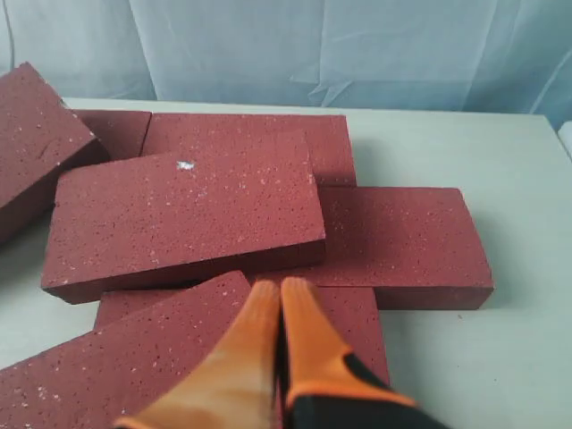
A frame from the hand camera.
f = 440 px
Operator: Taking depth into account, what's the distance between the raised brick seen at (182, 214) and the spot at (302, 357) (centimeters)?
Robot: 32.0 cm
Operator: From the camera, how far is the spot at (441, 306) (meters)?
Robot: 0.430 m
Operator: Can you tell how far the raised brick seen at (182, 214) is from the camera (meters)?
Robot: 0.385 m
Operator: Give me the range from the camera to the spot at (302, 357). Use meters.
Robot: 0.079 m
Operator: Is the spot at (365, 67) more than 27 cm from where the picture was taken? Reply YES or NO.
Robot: YES
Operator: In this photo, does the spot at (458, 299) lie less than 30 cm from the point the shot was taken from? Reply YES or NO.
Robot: NO
